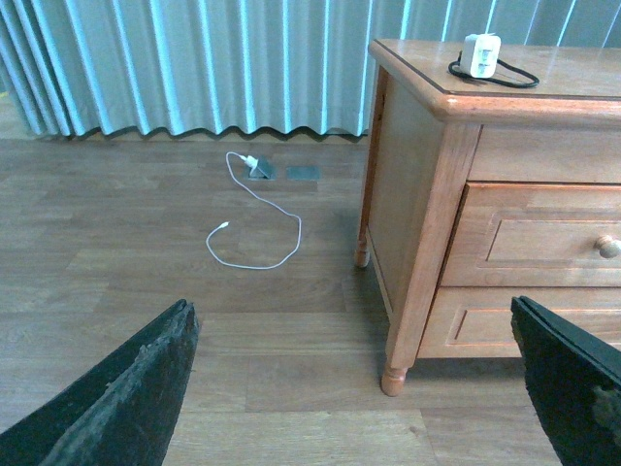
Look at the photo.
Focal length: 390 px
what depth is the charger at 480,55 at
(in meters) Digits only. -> 0.381
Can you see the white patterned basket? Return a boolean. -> false
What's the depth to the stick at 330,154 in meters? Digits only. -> not in the image
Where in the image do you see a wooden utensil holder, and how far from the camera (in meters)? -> can't see any wooden utensil holder
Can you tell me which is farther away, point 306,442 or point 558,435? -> point 306,442
